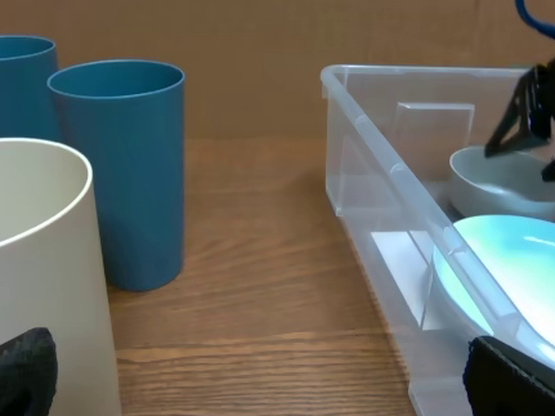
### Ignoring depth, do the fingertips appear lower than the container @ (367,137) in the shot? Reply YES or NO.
YES.

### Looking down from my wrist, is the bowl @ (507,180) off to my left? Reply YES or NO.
NO

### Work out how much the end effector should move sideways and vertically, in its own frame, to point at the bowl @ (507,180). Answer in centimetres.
It's 25.4 cm right and 9.9 cm down in the gripper's frame.

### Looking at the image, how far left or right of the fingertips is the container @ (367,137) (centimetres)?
Should be 7.2 cm right.

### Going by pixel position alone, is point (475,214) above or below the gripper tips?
Point (475,214) appears above the gripper tips in the image.

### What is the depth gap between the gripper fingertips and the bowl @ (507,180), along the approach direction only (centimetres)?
Something like 32.9 cm.

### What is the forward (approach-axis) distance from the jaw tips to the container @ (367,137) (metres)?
Approx. 0.212 m.

